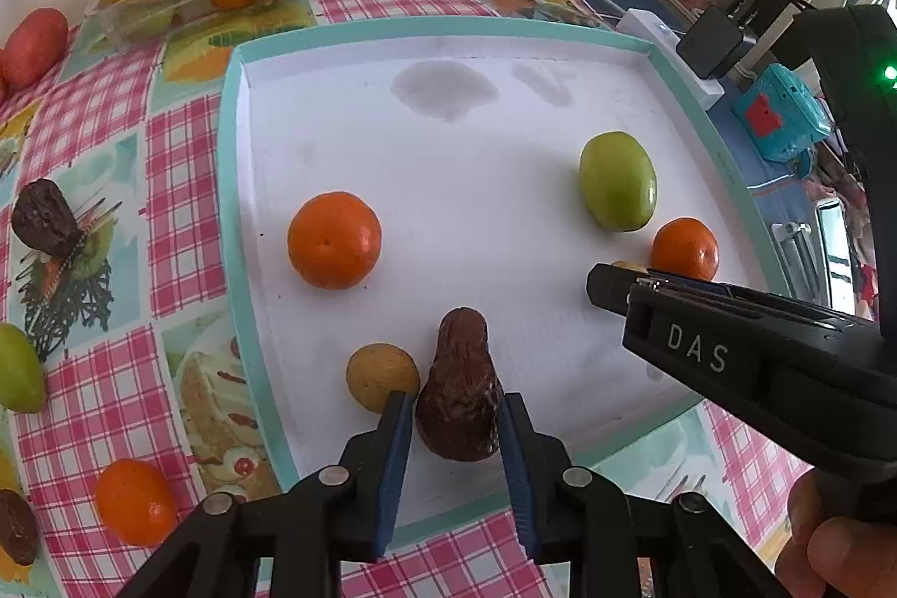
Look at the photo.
To carry the wrinkled brown date over to the green fruit at (618, 181), should the arm head toward the right side of the frame?
Yes

If a robot sorting these two by position mixed up its rule and ordered them right-to-left instead of left-to-right, which comes first, the green fruit at (618, 181) or the orange at (333, 239)?
The green fruit

If objects in the photo were listed from top to bottom, which of the small tan fruit at (380, 376) or the green fruit at (618, 181) would come earlier?
The green fruit

To push the white tray at (235, 207) off the farther of the photo's left and right edges, which side of it do I poke, right or left?
Left

